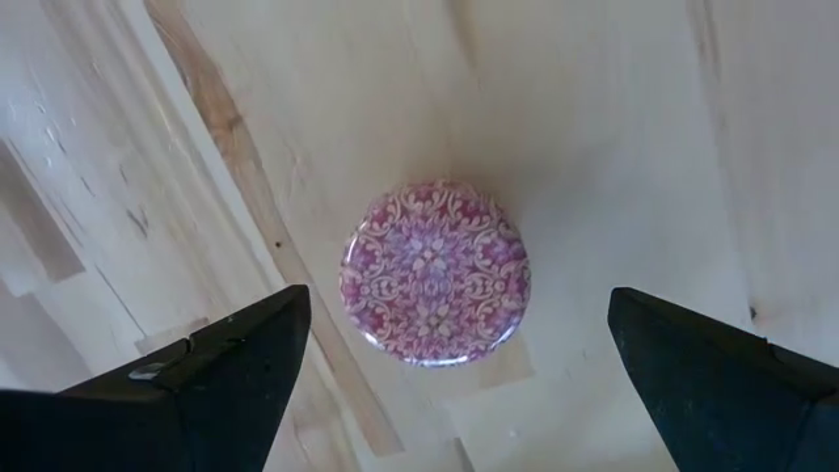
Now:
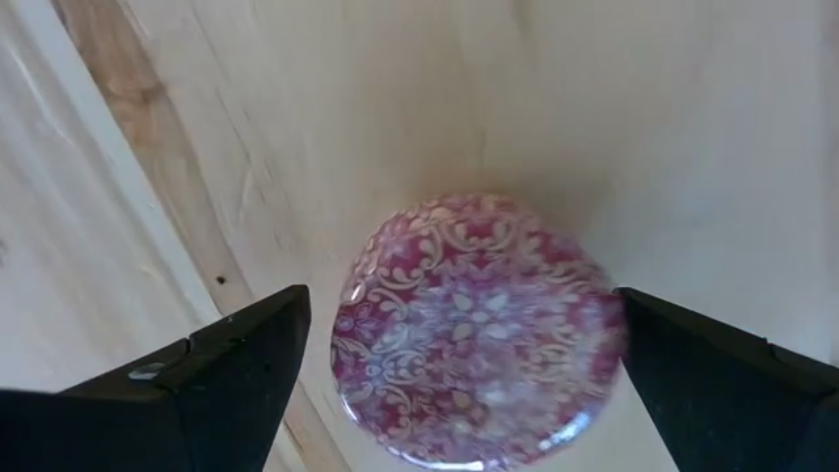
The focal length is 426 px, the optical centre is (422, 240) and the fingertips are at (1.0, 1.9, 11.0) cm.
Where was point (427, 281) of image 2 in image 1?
[393, 230]
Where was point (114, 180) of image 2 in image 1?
[212, 179]
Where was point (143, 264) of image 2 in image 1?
[231, 237]
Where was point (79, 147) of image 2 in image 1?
[191, 157]
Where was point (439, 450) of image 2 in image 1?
[411, 346]
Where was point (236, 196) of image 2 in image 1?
[287, 185]
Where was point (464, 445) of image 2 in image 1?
[425, 342]
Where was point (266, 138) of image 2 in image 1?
[304, 145]
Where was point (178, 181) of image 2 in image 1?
[251, 178]
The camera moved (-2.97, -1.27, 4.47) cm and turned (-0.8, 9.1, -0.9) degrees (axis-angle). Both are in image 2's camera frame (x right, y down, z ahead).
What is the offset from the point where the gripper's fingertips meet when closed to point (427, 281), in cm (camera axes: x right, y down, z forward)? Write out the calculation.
Match in image 1: (393, 230)
Lens distortion: small
Corrected for the turn = (393, 230) rotated by (0.8, -9.1, 0.9) degrees = (324, 223)
Disparity in x = 324 − 427 = -103 px
Pixels from centre = 324 − 422 = -98 px
Depth = (focal length × move right − pixels from centre × move ahead) ÷ disparity = (426 × (-2.97) − (-98) × 4.47) ÷ (-103) = (-1265.22 − (-438.06)) ÷ (-103) = -827.16 ÷ (-103) = 8.0 cm
Right of the camera = (x − centre x) × depth ÷ focal length = (427 − 422) × 8.0 ÷ 426 = 0.1 cm
Down from the camera = (y − centre y) × depth ÷ focal length = (281 − 240) × 8.0 ÷ 426 = 0.8 cm
From the fingertips = (right, down, depth) − fingertips = (0.1, 0.8, 8.0) − (1.0, 1.9, 11.0) = (-0.9, -1.1, -3.0) cm
Between the fingers? no
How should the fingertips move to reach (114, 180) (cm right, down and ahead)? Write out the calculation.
Match in image 1: (212, 179)
Lens distortion: small
Corrected for the turn = (212, 179) rotated by (0.8, -9.1, 0.9) degrees = (120, 162)
Disparity in y = 162 − 180 = -18 px
Pixels from centre = 162 − 240 = -78 px
Depth = (focal length × move down − pixels from centre × move ahead) ÷ disparity = (426 × (-1.27) − (-78) × 4.47) ÷ (-18) = (-541.02 − (-348.66)) ÷ (-18) = -192.36 ÷ (-18) = 10.7 cm
Right of the camera = (x − centre x) × depth ÷ focal length = (114 − 422) × 10.7 ÷ 426 = -7.7 cm
Down from the camera = (y − centre y) × depth ÷ focal length = (180 − 240) × 10.7 ÷ 426 = -1.5 cm
From the fingertips = (right, down, depth) − fingertips = (-7.7, -1.5, 10.7) − (1.0, 1.9, 11.0) = (-8.7, -3.4, -0.3) cm
Between the fingers? no
